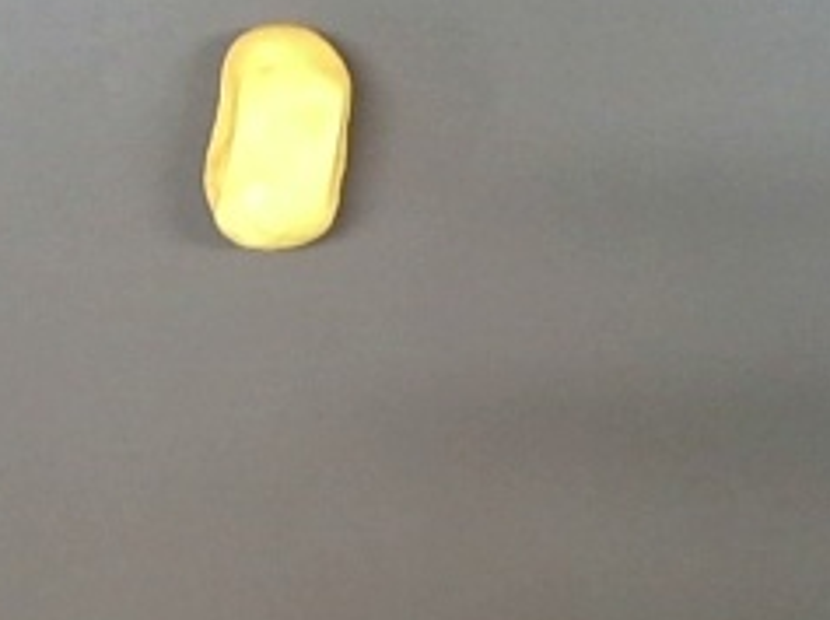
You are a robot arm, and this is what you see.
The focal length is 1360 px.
1. Find the distance between the potato at (281, 138) and the camera. [m]
I'd say 0.547 metres.
2. Determine the physical width of the potato at (281, 138). [m]
It measures about 0.057 metres.
3. Looking at this picture, how long is the potato at (281, 138) (m)?
About 0.091 metres.
